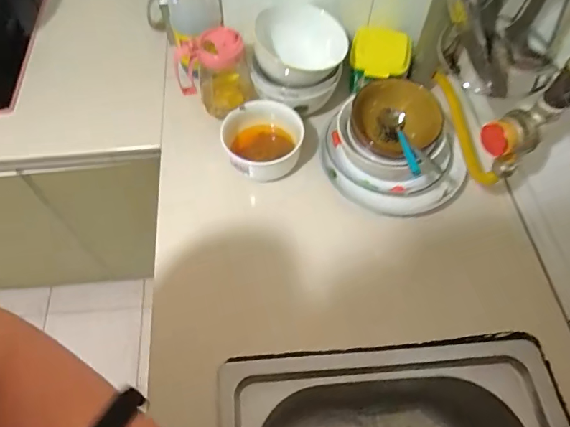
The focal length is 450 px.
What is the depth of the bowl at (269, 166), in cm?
70.8
